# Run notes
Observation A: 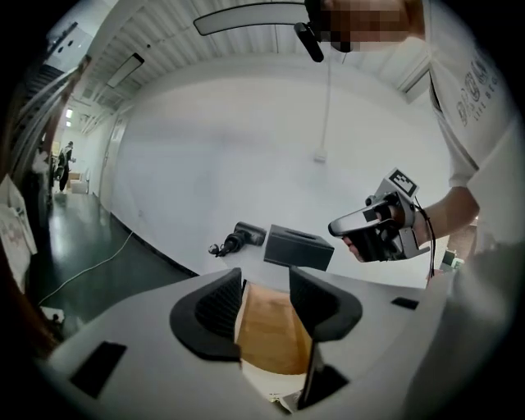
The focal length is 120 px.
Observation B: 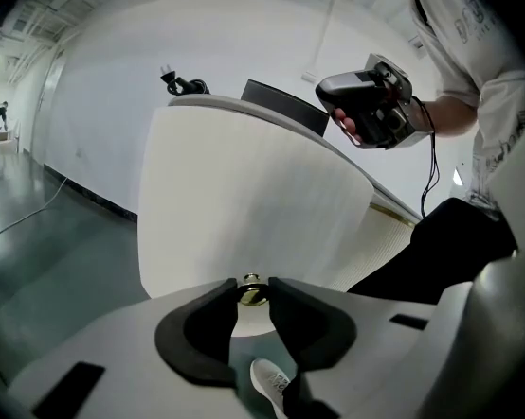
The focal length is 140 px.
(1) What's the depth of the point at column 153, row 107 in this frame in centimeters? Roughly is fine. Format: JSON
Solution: {"answer_cm": 67}
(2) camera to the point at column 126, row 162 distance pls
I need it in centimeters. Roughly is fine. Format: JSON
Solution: {"answer_cm": 75}
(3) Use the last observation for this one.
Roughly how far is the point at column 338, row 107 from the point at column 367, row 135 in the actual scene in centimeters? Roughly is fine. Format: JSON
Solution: {"answer_cm": 6}
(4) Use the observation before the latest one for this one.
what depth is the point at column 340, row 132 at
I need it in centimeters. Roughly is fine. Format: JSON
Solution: {"answer_cm": 77}
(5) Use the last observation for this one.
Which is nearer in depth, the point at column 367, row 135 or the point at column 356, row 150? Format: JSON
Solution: {"answer": "point at column 367, row 135"}
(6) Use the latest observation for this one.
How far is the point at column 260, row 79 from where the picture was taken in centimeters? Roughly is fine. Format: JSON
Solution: {"answer_cm": 66}
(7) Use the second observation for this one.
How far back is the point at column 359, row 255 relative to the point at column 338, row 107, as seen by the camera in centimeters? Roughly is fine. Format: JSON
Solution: {"answer_cm": 46}
